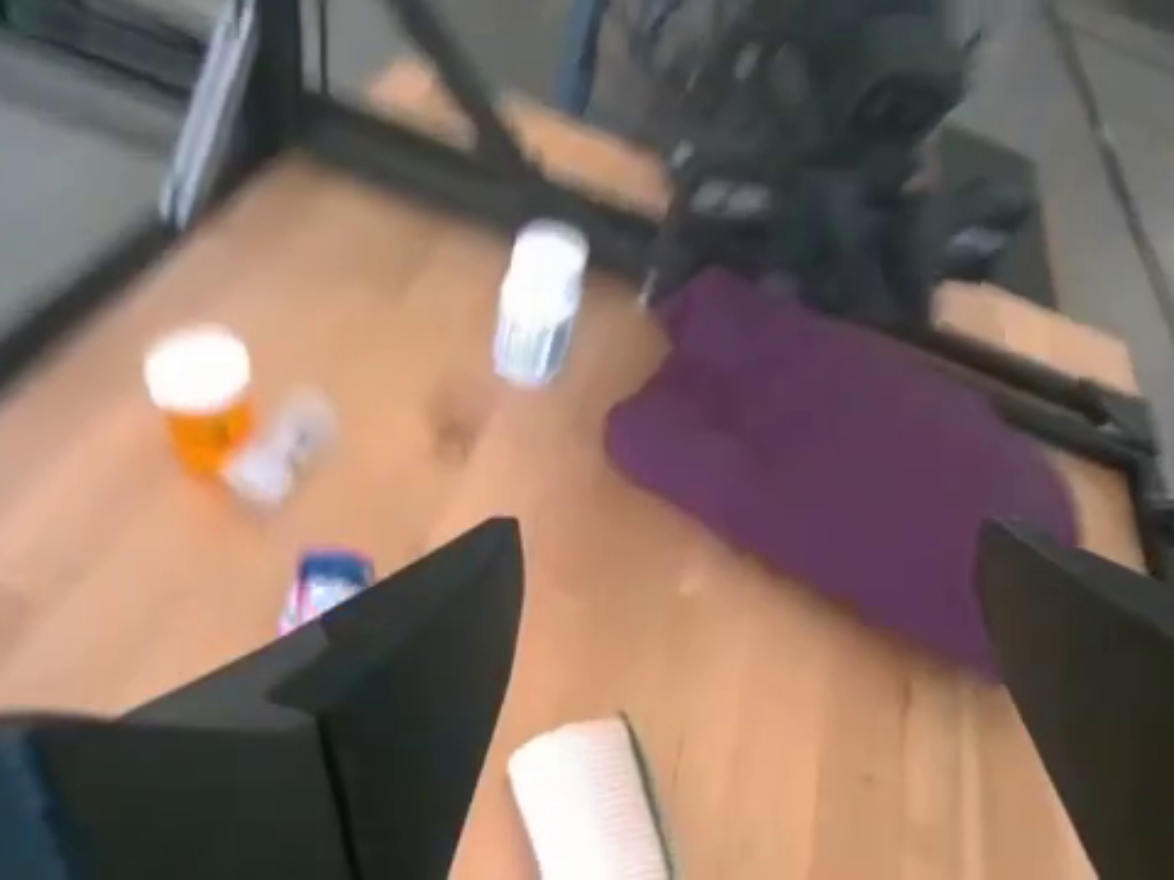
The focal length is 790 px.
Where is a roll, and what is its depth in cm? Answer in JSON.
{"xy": [590, 795], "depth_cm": 32.5}
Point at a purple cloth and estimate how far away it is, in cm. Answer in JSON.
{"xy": [837, 465], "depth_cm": 46.3}
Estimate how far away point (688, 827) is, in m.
0.370
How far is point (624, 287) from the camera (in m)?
0.601
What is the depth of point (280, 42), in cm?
53.2
